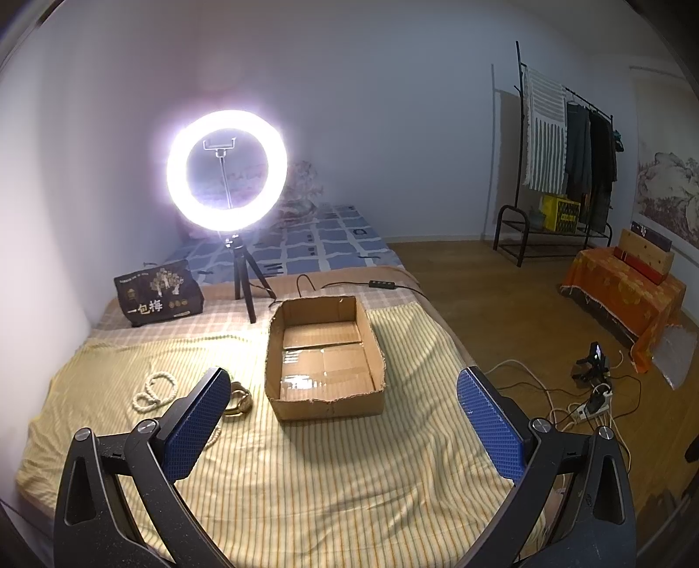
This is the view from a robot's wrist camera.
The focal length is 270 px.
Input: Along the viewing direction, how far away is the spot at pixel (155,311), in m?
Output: 0.582 metres
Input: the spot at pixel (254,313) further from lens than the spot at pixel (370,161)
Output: no
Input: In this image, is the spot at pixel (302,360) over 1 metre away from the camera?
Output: no
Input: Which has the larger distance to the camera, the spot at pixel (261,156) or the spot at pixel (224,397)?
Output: the spot at pixel (261,156)
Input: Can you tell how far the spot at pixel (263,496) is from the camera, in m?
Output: 0.260 metres
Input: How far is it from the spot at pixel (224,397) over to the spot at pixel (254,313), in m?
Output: 0.547 metres
